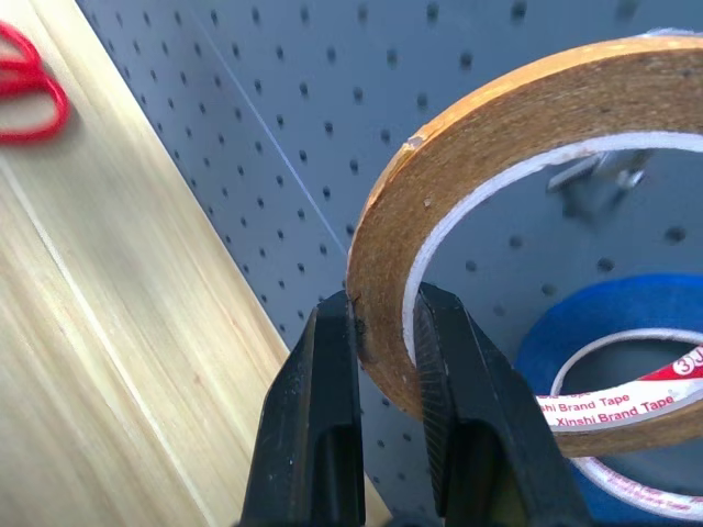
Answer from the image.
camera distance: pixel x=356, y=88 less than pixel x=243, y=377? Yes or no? yes
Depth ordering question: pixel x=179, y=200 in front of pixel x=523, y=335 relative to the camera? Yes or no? no
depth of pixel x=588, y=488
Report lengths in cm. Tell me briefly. 17 cm.
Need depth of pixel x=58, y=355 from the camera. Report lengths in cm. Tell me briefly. Around 22 cm.
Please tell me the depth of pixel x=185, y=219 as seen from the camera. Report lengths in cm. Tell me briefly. Around 30 cm.
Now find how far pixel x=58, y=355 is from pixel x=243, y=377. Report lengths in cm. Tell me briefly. ~10 cm
